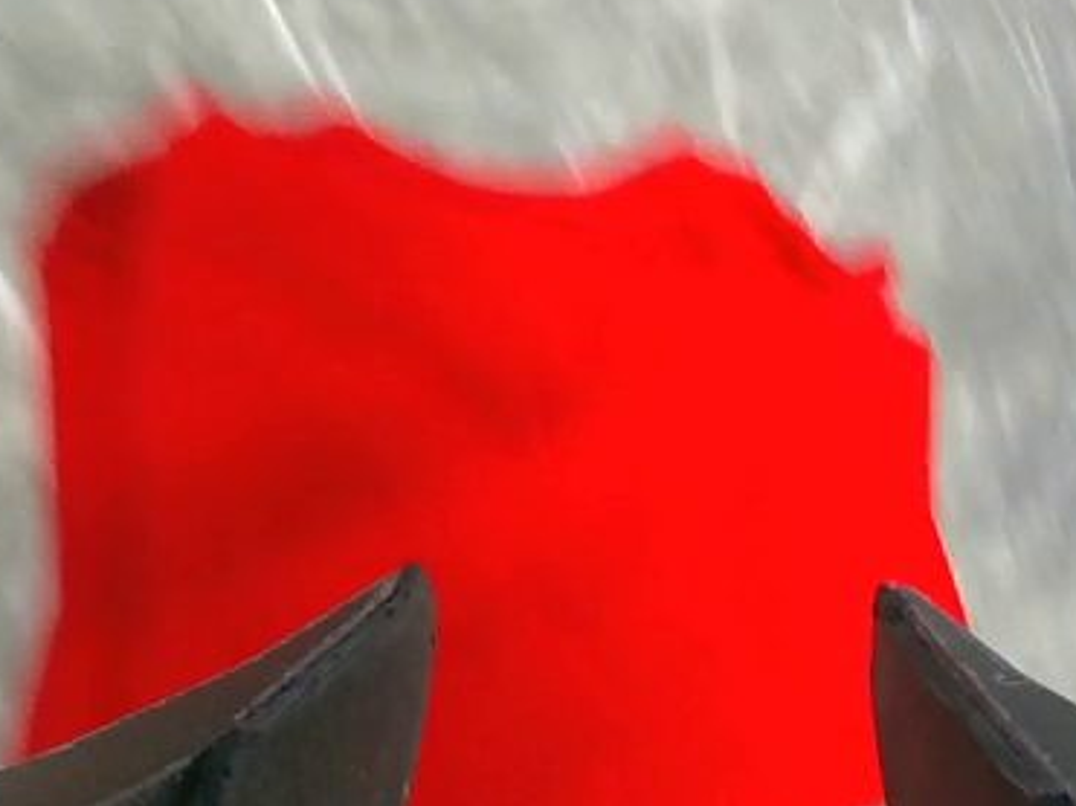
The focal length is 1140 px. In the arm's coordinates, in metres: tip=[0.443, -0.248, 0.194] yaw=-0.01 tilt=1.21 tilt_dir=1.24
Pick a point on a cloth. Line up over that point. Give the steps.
Cloth: at (613, 404)
Where the gripper would land: (227, 653)
Error right in the picture ~ 0.108 m
Error up in the picture ~ 0.082 m
Picture right, in the arm's axes = (cos(yaw), sin(yaw)) = (cos(-0.01), sin(-0.01)) = (1.000, -0.010)
Picture up, in the arm's axes = (-sin(yaw), cos(yaw)) = (0.010, 1.000)
Move = error right * picture right + error up * picture up = 0.108 * (1.000, -0.010) + 0.082 * (0.010, 1.000) = (0.109, 0.081) m
New position = tip + move = (0.443, -0.248) + (0.109, 0.081) = (0.552, -0.167) m
Distance to move = sqrt(0.109**2 + 0.081**2) = 0.136 m
Lined up to begin with (within 0.02 m)? 0.136 >= 0.02, so no
